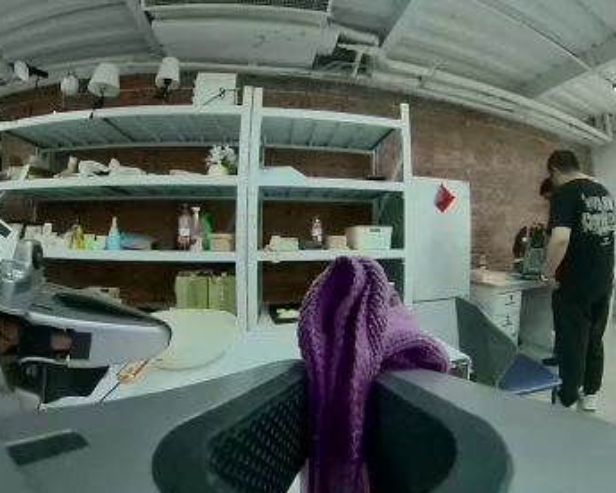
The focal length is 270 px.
(1) I'd like the distance from the camera to pixel column 449, row 317. Measure in centimeters. Just the number.
Solution: 175
(2) please estimate depth for pixel column 357, row 422
Measure in centimeters. Just the number.
Solution: 9
(3) How much is the distance from pixel column 199, row 322 to pixel column 357, row 422, in centimeters? Just the number.
Solution: 85
(4) Any idea how far pixel column 449, row 317 is from pixel column 374, row 111, in centimeters? Just the number.
Solution: 188
(5) Camera distance of pixel column 374, row 111, in centimeters? Just the number.
Solution: 228
(6) Determine the distance from pixel column 320, row 306 to pixel column 200, row 79. Measure in centimeters. Just the number.
Solution: 188
(7) What's the depth of pixel column 520, row 377 in this frame, in centimeters? Just the number.
Solution: 104
(8) Tell me how far into the scene pixel column 320, row 306 sits, measured from the camera. Measure in centimeters. Just the number.
Solution: 10
